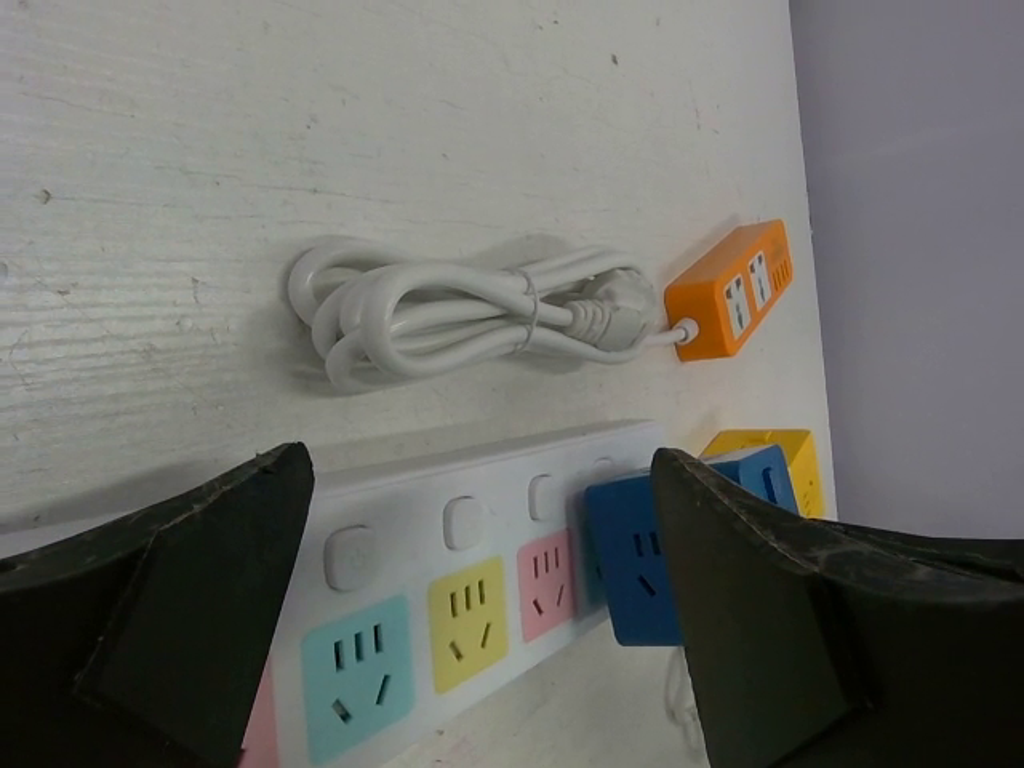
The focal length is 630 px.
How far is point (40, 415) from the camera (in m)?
0.14
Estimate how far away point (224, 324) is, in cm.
17.0
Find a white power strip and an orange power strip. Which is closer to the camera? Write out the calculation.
White power strip: pixel (456, 560), depth ≈ 19.2 cm
Orange power strip: pixel (738, 280), depth ≈ 38.5 cm
Compare the depths: 19.2 < 38.5
Closer: white power strip
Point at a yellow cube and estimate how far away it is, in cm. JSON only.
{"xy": [797, 440], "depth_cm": 38.6}
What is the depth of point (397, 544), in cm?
17.5
